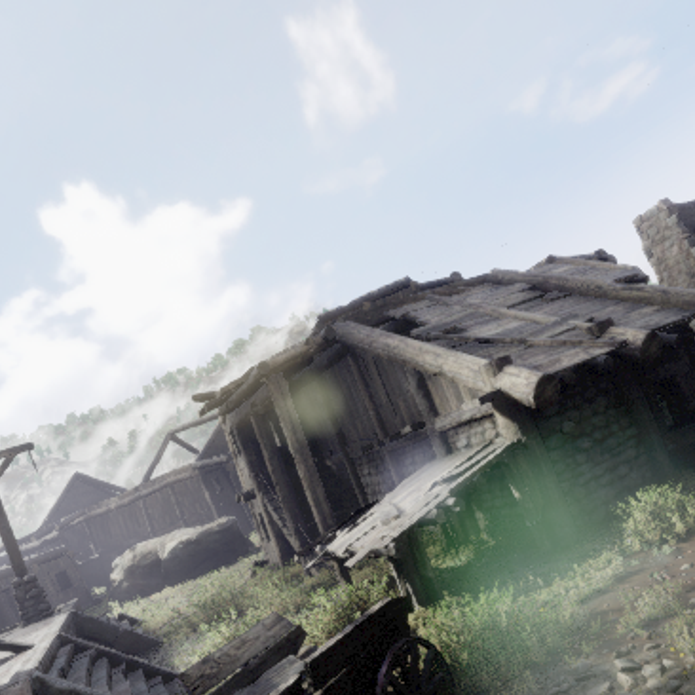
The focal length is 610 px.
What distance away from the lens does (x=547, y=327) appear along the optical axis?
39.4 ft

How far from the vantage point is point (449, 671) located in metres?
5.54

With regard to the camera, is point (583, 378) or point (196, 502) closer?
point (583, 378)

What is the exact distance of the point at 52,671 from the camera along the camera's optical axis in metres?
7.67

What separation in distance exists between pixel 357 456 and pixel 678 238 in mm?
20287

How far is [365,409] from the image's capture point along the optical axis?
15.0 meters

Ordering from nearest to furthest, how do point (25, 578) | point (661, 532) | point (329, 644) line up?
point (329, 644) < point (661, 532) < point (25, 578)

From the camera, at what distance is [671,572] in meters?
6.69

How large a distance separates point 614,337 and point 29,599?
51.5 feet

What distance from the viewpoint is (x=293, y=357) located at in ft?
47.1

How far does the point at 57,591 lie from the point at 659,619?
1143 inches

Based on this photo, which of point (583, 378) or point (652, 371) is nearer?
point (583, 378)

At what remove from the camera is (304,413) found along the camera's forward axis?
18.8 metres

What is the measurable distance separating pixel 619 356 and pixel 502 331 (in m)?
2.44

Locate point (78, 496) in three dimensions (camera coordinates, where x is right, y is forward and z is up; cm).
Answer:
(-2001, 4453, -1137)

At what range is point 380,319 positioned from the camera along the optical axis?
50.0ft

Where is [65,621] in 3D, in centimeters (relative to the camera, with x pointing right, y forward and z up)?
(-573, 1175, -562)

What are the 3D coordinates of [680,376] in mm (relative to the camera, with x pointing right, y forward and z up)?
(6541, 11819, -651)

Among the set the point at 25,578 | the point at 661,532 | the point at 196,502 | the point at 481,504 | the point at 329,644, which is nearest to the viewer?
the point at 329,644

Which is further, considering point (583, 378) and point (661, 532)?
point (583, 378)

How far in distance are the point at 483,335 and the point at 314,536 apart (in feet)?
28.7

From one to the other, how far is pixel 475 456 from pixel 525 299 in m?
5.39

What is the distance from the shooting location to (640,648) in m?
5.20
